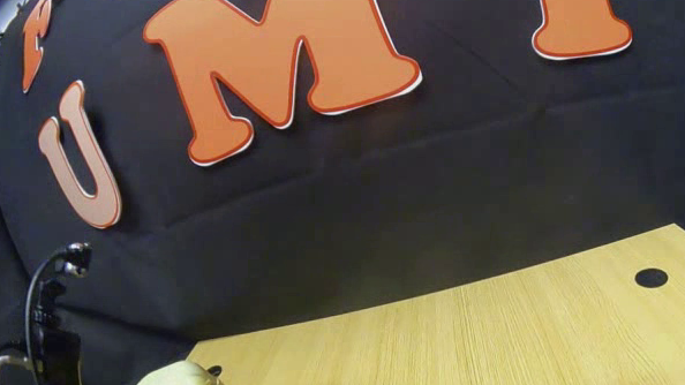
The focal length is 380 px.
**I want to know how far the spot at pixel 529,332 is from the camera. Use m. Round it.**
About 0.43 metres.

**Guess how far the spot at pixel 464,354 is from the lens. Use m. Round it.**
About 0.45 metres.

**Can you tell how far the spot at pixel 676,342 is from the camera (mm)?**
About 272 millimetres.

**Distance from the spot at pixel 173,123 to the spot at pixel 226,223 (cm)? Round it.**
About 21 centimetres.

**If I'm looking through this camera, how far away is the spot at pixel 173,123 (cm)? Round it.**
About 55 centimetres.

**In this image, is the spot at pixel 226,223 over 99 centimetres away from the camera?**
No.

